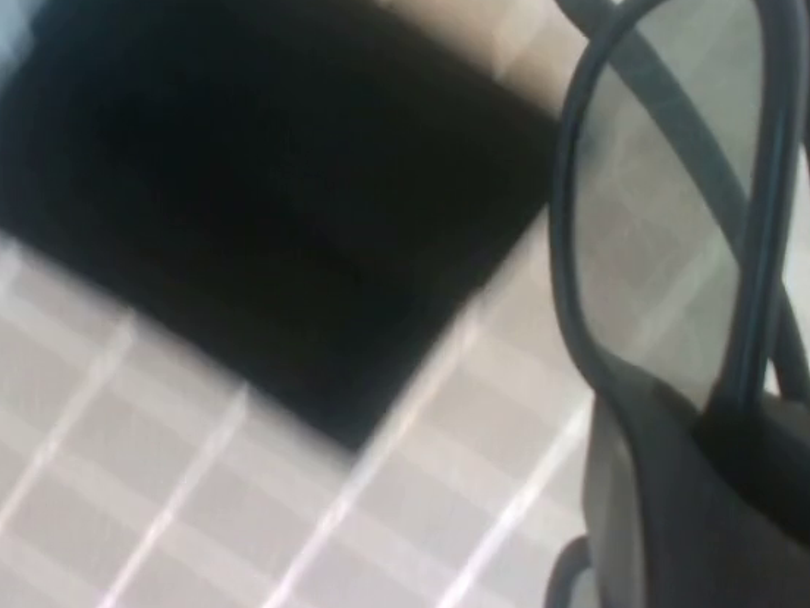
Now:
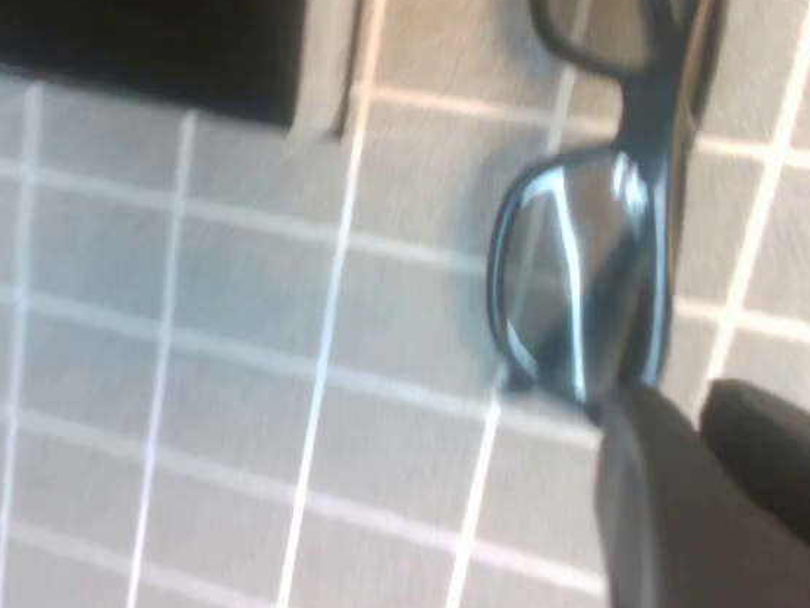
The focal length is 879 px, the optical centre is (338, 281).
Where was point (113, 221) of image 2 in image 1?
[150, 423]
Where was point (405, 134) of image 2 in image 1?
[412, 459]
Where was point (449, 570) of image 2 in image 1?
out of view
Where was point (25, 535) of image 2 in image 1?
out of view
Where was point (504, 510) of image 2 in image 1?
out of view
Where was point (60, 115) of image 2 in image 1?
[141, 327]
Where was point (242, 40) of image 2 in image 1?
[341, 391]
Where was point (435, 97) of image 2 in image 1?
[444, 444]
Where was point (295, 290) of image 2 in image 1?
[280, 534]
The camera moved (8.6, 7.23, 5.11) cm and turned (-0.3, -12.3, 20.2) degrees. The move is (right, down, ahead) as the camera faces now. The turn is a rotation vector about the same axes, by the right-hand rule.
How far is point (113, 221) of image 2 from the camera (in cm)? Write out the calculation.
Match in image 1: (150, 423)
Lens distortion: small
Without the rotation = (150, 423) rotated by (0.3, 12.3, -20.2) degrees = (396, 439)
Parallax in x = 396 - 113 = 283 px
Pixels from centre = 396 - 338 = 58 px
Depth = (focal length * move right - pixels from centre * move ahead) / parallax = (879 * 8.6 - 58 * 5.11) / 283 = (7559.4 - 296.38) / 283 = 7263.02 / 283 = 25.7 cm
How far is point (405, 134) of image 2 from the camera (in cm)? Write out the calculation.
Match in image 1: (412, 459)
Lens distortion: small
Without the rotation = (412, 459) rotated by (0.3, 12.3, -20.2) degrees = (665, 391)
Parallax in x = 665 - 405 = 260 px
Pixels from centre = 665 - 338 = 327 px
Depth = (focal length * move right - pixels from centre * move ahead) / parallax = (879 * 8.6 - 327 * 5.11) / 260 = (7559.4 - 1670.97) / 260 = 5888.43 / 260 = 22.6 cm
